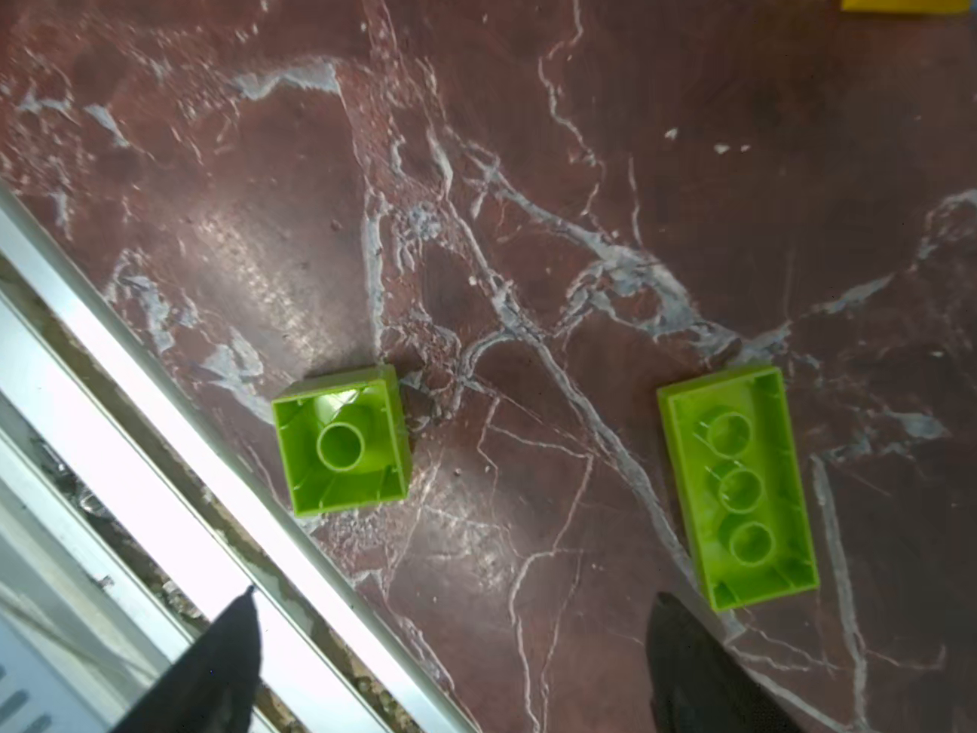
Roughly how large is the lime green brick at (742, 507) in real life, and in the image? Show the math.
Real span: about 6.6 cm
Opposite edges: (717, 373), (761, 601)
Span in pixels = sqrt((761 - 717)^2 + (601 - 373)^2) = 232 px
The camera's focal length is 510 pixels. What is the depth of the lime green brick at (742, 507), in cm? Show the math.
Depth = focal length * real span / span in pixels = 510 * 6.6 / 232 = 14.5 cm
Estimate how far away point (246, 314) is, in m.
0.157
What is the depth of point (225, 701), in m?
0.082
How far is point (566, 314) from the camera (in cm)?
15.5
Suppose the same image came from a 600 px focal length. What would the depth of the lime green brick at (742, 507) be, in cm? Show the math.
Depth = focal length * real span / span in pixels = 600 * 6.6 / 232 = 17.1 cm
